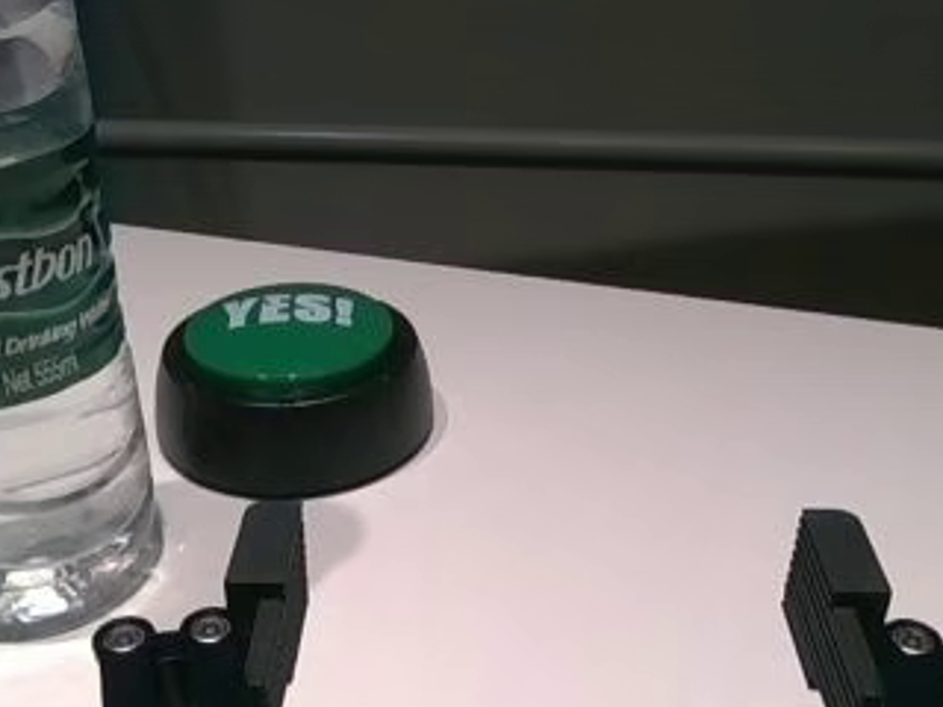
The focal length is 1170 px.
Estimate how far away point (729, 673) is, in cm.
26.6
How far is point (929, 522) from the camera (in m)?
0.312
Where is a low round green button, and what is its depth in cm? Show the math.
Position in the image: (278, 340)
Edge pixels: (184, 340), (390, 340)
Span in pixels = 390 - 184 = 206 px
True span ≈ 5.9 cm
Depth = focal length · true span / span in pixels = 1170 · 5.9 / 206 = 33.5 cm
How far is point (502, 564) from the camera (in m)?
0.301
